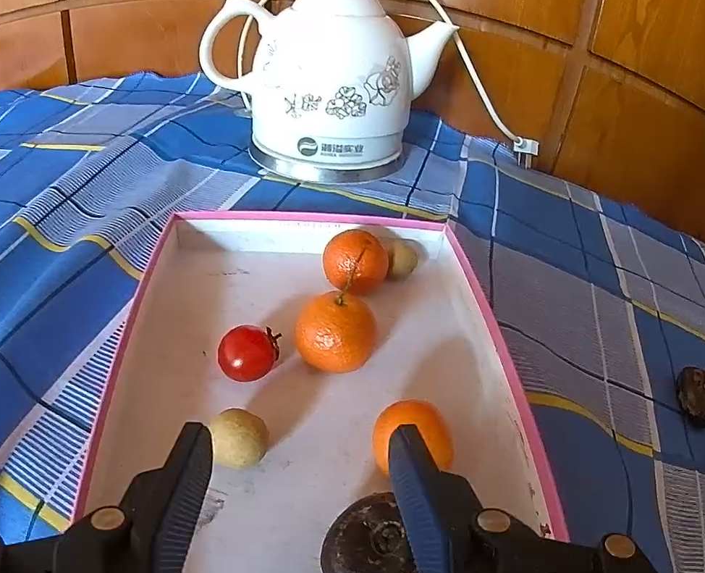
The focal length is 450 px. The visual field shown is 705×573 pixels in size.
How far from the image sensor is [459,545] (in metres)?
0.07

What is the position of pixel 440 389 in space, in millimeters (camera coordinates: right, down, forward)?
(47, 53, 226)

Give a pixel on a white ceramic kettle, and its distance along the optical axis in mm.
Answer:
(331,95), 337 mm

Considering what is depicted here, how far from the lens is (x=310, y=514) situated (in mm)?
166

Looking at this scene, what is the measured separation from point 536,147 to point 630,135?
5.36 inches

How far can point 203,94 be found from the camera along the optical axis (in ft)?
1.79

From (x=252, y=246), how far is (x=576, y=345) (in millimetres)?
230

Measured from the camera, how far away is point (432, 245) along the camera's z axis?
0.994 feet

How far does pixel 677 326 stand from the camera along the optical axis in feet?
1.06

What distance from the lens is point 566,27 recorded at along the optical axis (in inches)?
16.21

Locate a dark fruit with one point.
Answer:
(370, 551)

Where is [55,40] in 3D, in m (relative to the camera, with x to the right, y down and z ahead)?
(-0.496, -0.445, 0.559)

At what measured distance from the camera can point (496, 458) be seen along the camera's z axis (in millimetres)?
195

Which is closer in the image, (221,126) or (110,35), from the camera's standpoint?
(221,126)

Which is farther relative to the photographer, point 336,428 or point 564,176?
point 564,176

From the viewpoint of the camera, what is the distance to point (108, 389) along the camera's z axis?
16.4cm

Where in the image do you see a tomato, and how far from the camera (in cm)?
[247, 352], 20.3 cm

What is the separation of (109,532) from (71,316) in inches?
7.69

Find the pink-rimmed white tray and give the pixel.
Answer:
[508,348]

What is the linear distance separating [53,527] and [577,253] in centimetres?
42.3

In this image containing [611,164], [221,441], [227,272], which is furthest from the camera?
[611,164]
